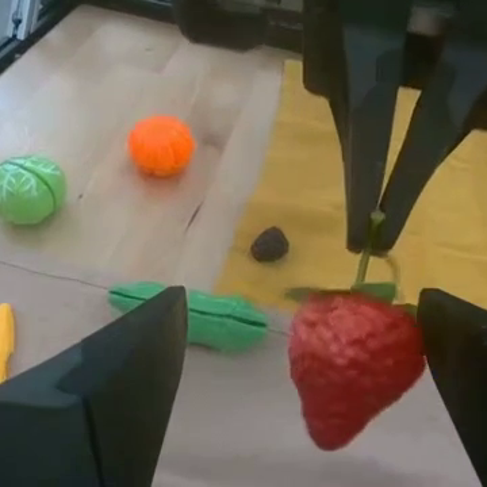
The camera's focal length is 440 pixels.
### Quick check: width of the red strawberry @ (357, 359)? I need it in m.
0.029

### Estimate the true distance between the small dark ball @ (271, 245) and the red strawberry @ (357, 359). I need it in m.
0.225

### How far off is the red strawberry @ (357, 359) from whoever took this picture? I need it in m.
0.090

